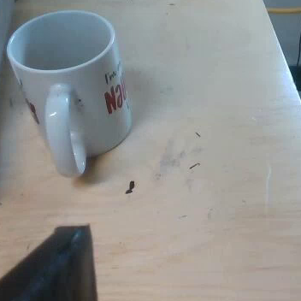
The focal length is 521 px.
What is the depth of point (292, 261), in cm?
37.2
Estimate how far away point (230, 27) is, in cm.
57.8
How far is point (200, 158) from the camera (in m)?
0.443
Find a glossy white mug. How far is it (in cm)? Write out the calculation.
Location: (72, 87)
Edges: (47, 13), (107, 152)
Size in pixels = sqrt((107 - 47)^2 + (152 - 13)^2) = 151 px
Physical size: about 12.4 cm
Depth = focal length * physical size / size in pixels = 521 * 12.4 / 151 = 42.8 cm
